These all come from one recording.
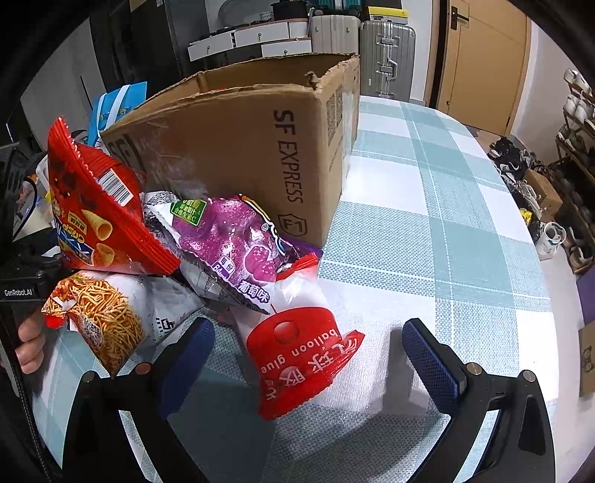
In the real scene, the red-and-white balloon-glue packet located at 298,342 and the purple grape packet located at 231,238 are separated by 2 inches, point to point.
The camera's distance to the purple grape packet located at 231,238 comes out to 4 inches.
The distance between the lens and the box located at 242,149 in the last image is 4 inches.
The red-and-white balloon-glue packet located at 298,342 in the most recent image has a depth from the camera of 4 inches.
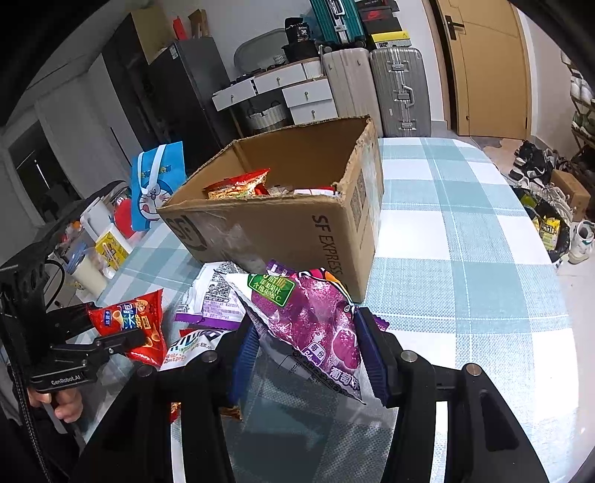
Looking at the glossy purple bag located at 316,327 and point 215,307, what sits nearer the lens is the glossy purple bag located at 316,327.
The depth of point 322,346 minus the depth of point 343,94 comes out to -46 inches.
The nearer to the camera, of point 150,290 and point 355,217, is point 355,217.
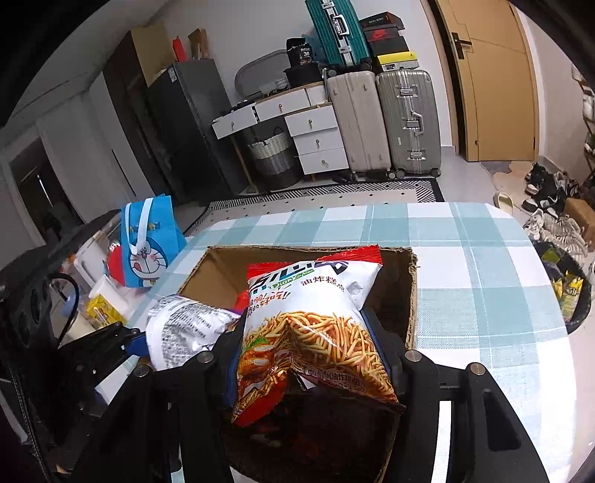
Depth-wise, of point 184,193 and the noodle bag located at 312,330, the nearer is the noodle bag located at 312,330.
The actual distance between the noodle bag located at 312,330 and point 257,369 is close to 1 inch.
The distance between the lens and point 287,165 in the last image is 68 inches.
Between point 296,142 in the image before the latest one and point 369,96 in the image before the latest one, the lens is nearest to point 296,142 in the image before the latest one.
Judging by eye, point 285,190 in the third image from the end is 4 inches from the camera.
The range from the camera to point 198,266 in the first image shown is 4 inches.
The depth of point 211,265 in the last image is 9 inches.
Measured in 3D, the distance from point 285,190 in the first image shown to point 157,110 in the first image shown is 4 inches.
